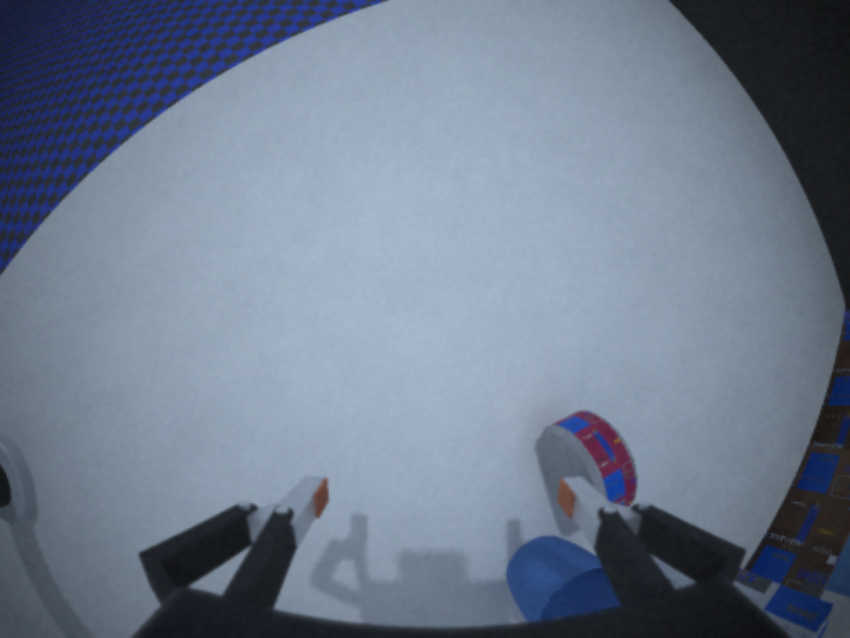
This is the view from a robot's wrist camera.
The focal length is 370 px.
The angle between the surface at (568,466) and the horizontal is 90°.
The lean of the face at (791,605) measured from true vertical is 0°.
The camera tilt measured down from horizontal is 77°.
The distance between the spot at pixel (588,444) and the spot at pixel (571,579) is 0.10 m.
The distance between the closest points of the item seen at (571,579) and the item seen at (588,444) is 0.02 m.
